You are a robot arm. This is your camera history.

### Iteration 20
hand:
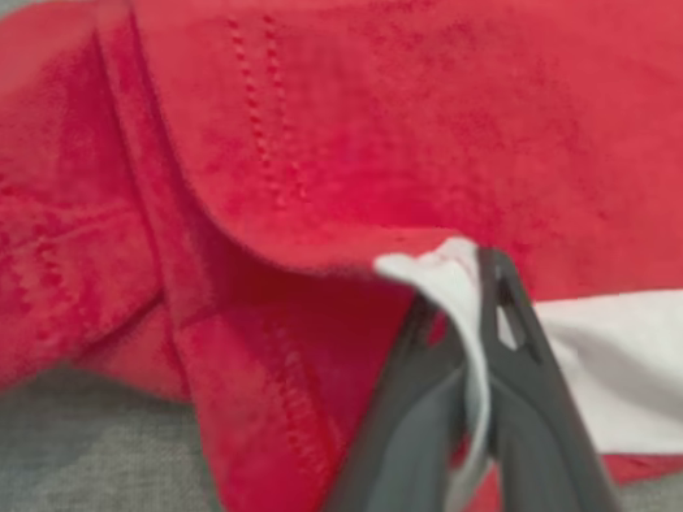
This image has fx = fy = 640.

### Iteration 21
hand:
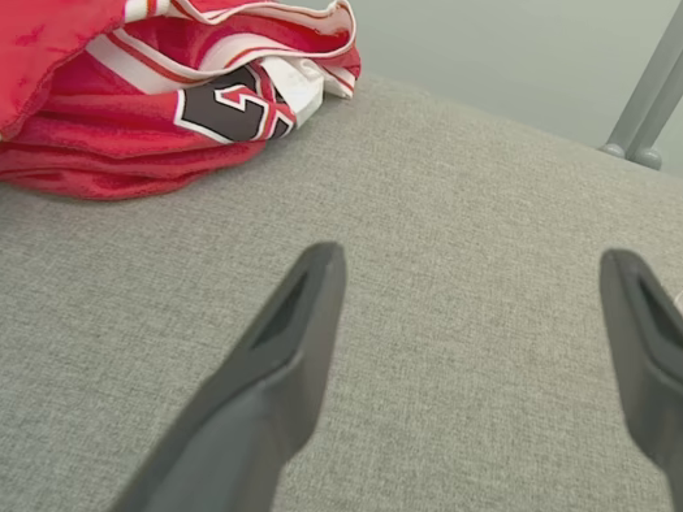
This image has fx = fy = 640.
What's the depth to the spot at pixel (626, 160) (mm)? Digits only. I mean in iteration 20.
121
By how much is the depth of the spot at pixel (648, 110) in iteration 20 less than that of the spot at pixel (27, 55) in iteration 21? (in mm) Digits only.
120
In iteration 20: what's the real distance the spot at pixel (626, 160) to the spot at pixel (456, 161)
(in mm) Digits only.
38
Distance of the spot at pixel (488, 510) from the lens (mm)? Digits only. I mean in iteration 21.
210
